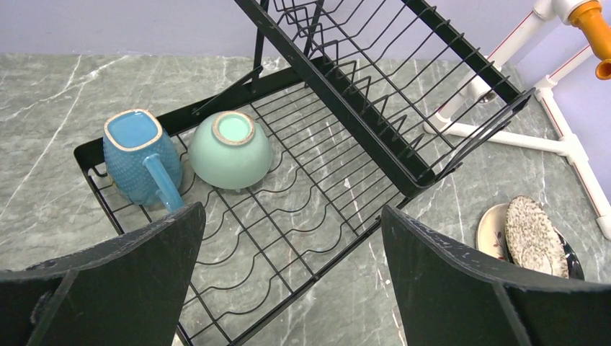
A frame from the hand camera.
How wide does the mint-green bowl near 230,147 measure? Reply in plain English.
roughly 10.7 cm

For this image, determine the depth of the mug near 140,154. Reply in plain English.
I'd say 31.6 cm.

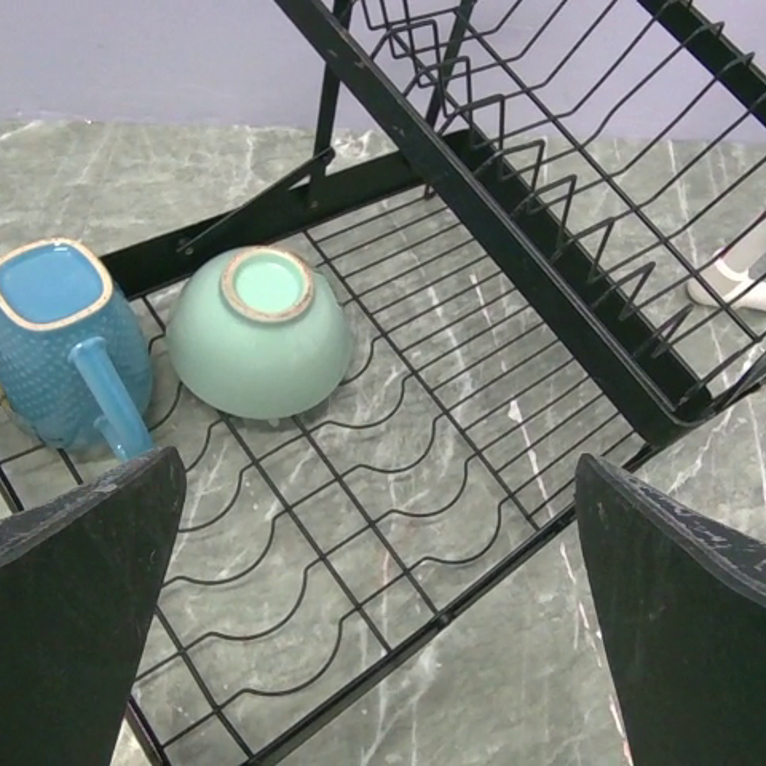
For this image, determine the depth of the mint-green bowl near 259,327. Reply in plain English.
I'd say 39.8 cm.

